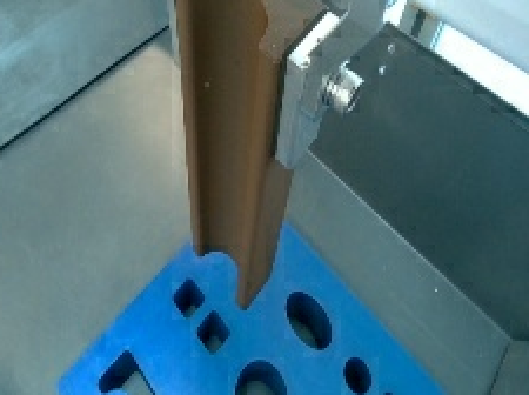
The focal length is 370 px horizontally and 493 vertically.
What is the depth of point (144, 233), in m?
0.412
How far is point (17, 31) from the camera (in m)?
0.470
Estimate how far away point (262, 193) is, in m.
0.146
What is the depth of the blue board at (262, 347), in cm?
31.2
